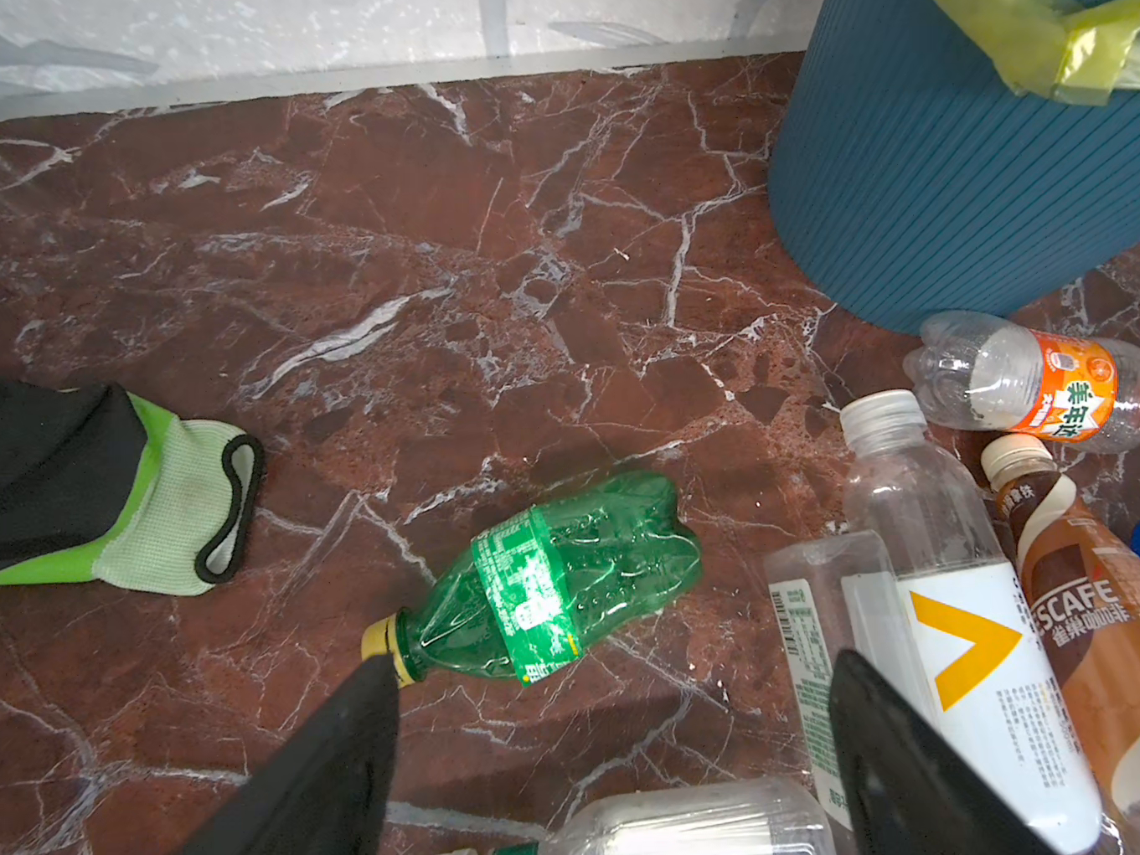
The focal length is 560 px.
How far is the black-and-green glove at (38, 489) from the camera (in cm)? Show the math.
Real size ≈ 9.4 cm
Endpoints: (38, 387), (38, 583)
Size in the image = 583 − 387 = 196 px
Distance from the camera = focal length × real size ÷ size in the image = 560 × 9.4 ÷ 196 = 26.9 cm
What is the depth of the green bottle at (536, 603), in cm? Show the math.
Real size ≈ 6.8 cm
Endpoints: (494, 526), (569, 662)
Size in the image = √((569 − 494)² + (662 − 526)²) = 155 px
Distance from the camera = focal length × real size ÷ size in the image = 560 × 6.8 ÷ 155 = 24.6 cm
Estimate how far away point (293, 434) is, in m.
0.314
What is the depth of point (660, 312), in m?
0.360
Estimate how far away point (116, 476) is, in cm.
28.7
